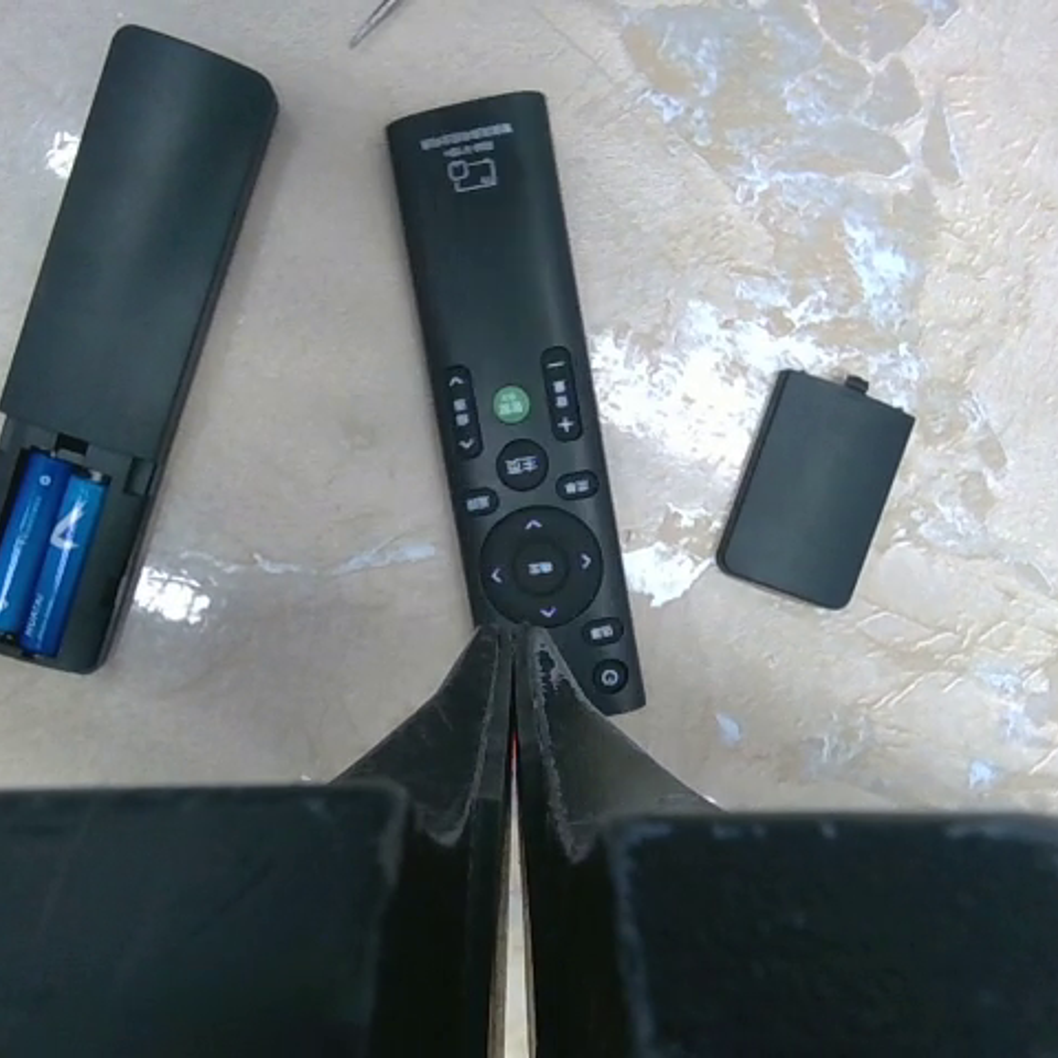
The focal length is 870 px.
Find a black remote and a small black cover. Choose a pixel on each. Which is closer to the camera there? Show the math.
Black remote: pixel (472, 164), depth ≈ 20.3 cm
Small black cover: pixel (829, 446), depth ≈ 22.6 cm
Comparison: 20.3 < 22.6
Closer to the camera: black remote
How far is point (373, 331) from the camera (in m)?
0.218
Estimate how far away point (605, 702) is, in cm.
21.7
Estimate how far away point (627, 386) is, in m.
0.226
